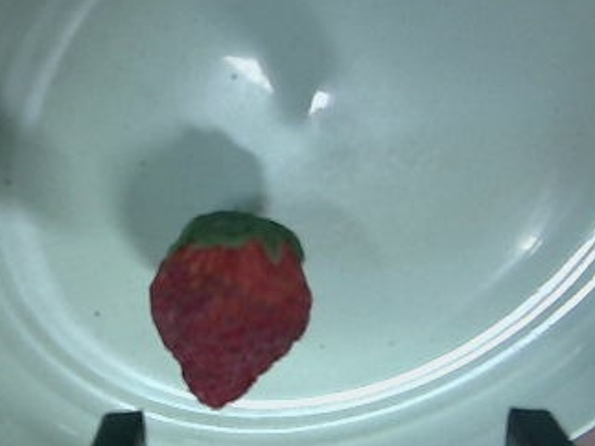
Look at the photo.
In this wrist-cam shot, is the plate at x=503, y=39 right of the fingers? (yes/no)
Yes
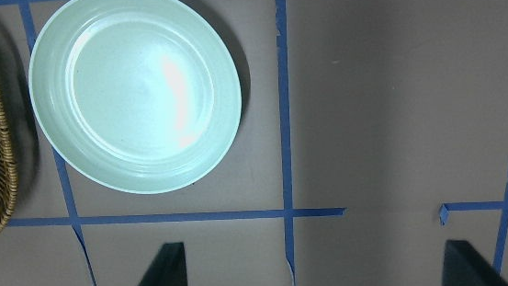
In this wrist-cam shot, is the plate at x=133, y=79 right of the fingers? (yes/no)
No
